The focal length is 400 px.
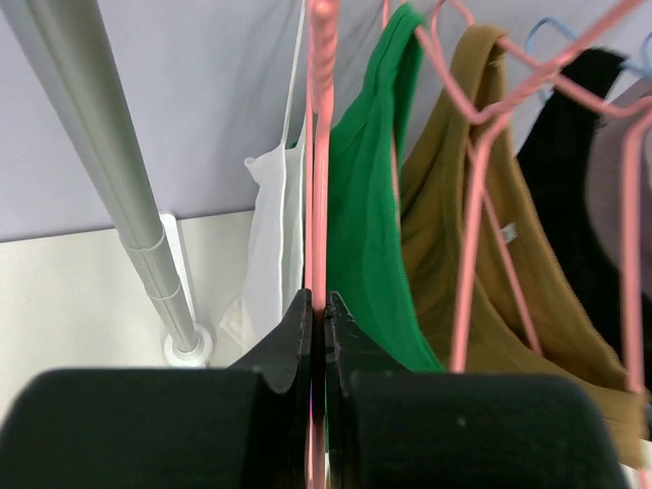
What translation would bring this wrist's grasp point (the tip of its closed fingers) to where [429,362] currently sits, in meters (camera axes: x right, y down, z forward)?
(0.055, 0.040, 0.057)

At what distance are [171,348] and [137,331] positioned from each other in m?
0.061

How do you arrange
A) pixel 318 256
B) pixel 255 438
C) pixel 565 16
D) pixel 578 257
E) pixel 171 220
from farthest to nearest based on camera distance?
pixel 171 220
pixel 565 16
pixel 578 257
pixel 318 256
pixel 255 438

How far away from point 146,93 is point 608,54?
37.1 centimetres

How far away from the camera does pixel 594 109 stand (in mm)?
283

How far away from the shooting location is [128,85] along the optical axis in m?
0.337

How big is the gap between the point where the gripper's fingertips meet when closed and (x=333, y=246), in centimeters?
23.0

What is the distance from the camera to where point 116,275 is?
1.696 feet

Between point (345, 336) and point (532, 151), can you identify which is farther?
point (532, 151)

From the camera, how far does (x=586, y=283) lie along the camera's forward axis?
28.0 cm

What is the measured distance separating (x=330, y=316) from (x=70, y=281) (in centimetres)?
51.2

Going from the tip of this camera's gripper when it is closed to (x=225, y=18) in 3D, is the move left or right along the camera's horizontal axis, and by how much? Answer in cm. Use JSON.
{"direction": "left", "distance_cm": 7.6}

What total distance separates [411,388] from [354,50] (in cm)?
37.7

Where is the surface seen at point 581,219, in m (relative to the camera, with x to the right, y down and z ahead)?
(0.190, -0.022, 0.295)

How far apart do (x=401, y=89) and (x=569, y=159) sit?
143 millimetres

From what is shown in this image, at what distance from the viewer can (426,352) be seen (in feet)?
0.686

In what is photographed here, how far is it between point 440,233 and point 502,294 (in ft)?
0.263

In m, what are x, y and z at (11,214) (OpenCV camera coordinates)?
(-0.373, -0.040, 0.463)

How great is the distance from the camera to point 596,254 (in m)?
0.281

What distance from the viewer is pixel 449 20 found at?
0.352 meters

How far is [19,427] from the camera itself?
3.1 centimetres

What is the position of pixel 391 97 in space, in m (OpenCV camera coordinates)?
(0.042, -0.100, 0.261)

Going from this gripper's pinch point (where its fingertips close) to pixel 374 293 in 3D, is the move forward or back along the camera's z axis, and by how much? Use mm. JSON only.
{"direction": "forward", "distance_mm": 120}

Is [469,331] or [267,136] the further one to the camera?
[267,136]

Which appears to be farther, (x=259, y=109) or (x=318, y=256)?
(x=259, y=109)

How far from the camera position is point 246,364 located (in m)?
0.079

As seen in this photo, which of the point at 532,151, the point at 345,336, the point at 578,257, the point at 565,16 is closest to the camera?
the point at 345,336
